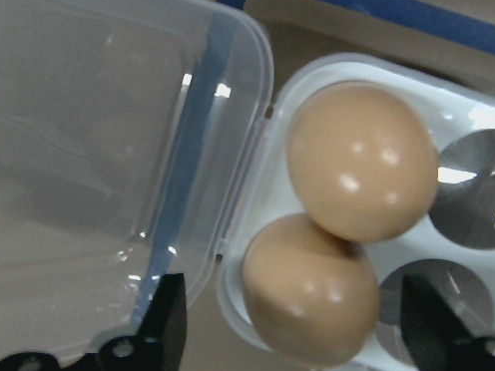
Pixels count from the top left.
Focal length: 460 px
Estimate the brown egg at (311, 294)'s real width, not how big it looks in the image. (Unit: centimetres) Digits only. 4.4
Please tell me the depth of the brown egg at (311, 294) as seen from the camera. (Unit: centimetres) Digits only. 13.2
